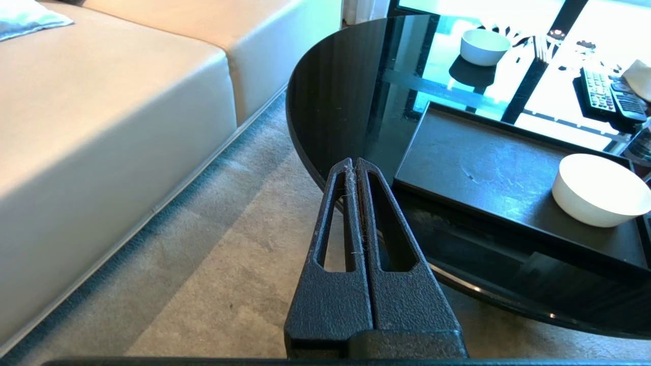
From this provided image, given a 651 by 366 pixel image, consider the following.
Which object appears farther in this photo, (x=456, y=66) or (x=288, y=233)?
(x=288, y=233)

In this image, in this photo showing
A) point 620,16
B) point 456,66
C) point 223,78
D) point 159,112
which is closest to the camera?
point 159,112

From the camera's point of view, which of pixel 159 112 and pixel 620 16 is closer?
pixel 159 112

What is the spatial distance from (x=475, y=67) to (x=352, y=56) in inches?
11.98

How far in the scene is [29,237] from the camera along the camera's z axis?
554mm

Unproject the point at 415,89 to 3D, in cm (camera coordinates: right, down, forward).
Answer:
(19.8, -21.9, 72.3)

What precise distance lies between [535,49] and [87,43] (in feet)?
3.82

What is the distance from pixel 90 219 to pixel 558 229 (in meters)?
0.82

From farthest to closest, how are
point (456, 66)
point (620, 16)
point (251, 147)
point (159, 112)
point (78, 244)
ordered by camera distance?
point (620, 16)
point (251, 147)
point (456, 66)
point (159, 112)
point (78, 244)

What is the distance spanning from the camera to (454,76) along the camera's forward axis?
774mm

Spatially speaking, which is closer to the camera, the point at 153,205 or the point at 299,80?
the point at 299,80

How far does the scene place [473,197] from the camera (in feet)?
1.65

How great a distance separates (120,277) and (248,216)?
1.202 feet

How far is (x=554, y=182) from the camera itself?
1.757 ft

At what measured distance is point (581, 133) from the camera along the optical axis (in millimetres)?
646

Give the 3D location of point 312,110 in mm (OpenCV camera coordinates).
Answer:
(-25, -151, 640)

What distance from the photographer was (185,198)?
1.05 m

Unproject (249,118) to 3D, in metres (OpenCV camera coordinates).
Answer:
(-0.256, -0.240, 1.120)

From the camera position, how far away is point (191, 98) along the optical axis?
31.87 inches

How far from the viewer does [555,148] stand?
0.60m

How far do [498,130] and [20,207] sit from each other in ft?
2.72

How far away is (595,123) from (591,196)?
1.039 ft

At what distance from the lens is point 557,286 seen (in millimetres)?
411
